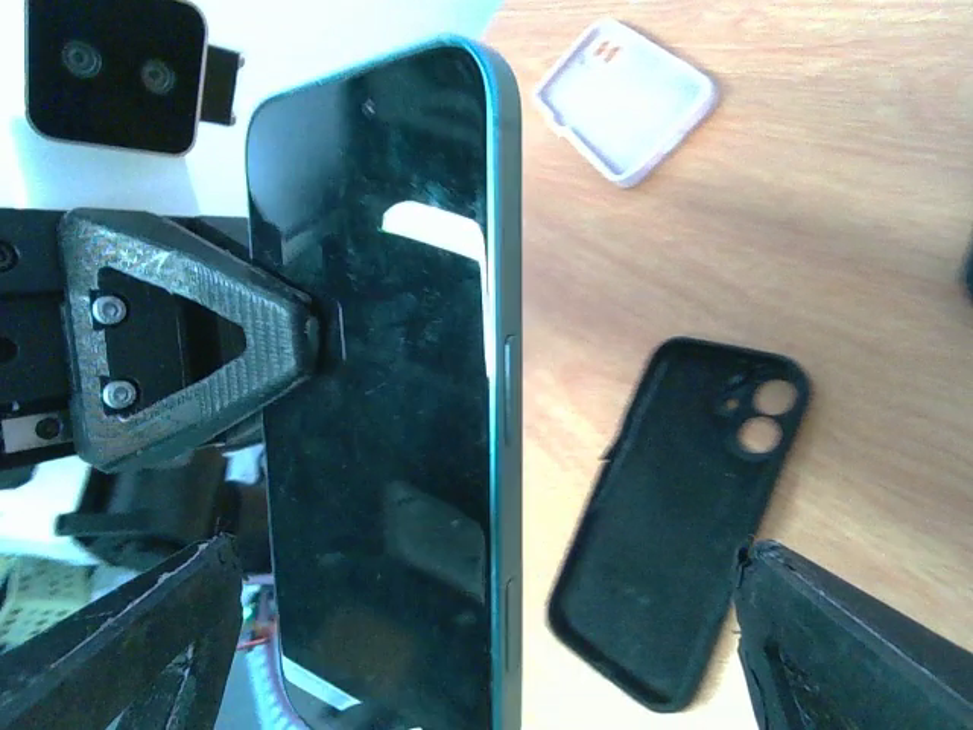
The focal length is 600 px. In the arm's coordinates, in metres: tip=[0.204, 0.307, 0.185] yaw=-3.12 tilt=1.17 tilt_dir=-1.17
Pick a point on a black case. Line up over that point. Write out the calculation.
Black case: at (671, 533)
Going straight down, the gripper lands at: (500, 576)
Offset right in the image ≈ -0.046 m, after correcting for the viewing angle (in raw pixels, the point is right of the landing spot)
Offset up in the image ≈ 0.055 m
Image right, in the arm's axes = (cos(yaw), sin(yaw)) = (cos(-3.12), sin(-3.12)) = (-1.000, -0.022)
Image up, in the arm's axes = (-sin(yaw), cos(yaw)) = (0.022, -1.000)
Move = offset right × image right + offset up × image up = -0.046 × (-1.000, -0.022) + 0.055 × (0.022, -1.000) = (0.047, -0.054) m
Goal = tip + move = (0.204, 0.307) + (0.047, -0.054) = (0.251, 0.253) m
Length of the move = √(0.047² + (-0.054)²) = 0.072 m
Lined up already (within 0.02 m)? 0.072 ≥ 0.02, so no
